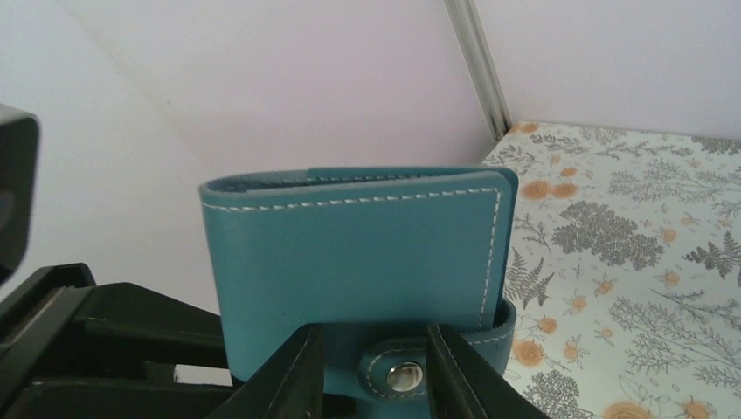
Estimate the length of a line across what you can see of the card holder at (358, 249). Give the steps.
Real size ≈ 7.1 cm
Edges: (216, 286), (502, 283)
Apparent size = sqrt((502 - 216)^2 + (286 - 283)^2) = 286 px
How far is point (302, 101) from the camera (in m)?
0.48
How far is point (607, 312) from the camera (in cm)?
40.3
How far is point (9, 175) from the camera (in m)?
0.09
